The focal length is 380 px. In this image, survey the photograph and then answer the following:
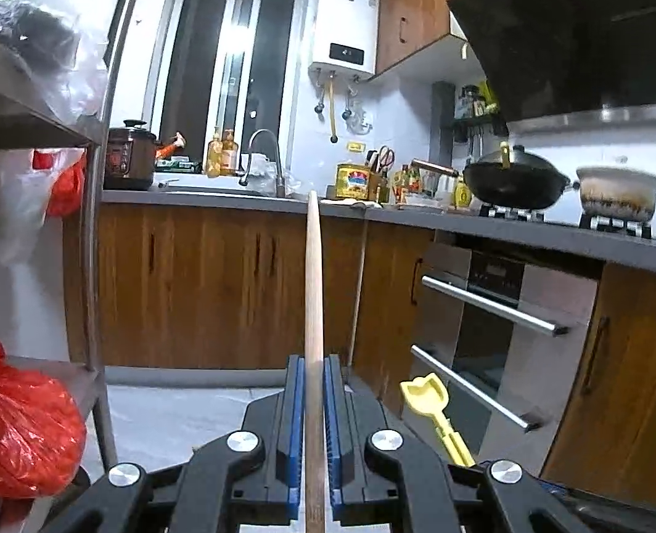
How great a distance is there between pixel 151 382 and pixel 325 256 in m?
0.877

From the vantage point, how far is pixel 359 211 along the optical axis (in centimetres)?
148.6

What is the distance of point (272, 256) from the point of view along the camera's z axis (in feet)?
4.733

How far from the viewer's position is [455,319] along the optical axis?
0.963 m

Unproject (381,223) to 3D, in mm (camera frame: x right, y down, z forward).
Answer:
(200, -162, 1413)

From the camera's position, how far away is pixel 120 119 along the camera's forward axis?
4.967 ft

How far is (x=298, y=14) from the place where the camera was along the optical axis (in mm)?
1930

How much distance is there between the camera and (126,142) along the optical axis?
1280mm

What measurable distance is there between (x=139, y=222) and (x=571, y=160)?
5.290 ft

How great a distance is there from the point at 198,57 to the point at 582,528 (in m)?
2.282

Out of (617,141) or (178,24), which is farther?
(178,24)

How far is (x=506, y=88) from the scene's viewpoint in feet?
4.129

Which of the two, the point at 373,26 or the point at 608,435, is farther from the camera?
the point at 373,26

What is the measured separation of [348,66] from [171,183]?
1089mm

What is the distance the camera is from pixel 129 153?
129.1 cm

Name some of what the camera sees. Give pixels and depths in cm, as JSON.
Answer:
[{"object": "wooden chopstick", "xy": [314, 273], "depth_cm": 15.3}, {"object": "oven", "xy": [488, 329], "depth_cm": 83.9}]

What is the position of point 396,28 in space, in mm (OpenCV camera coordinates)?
(354, -1198, 1619)
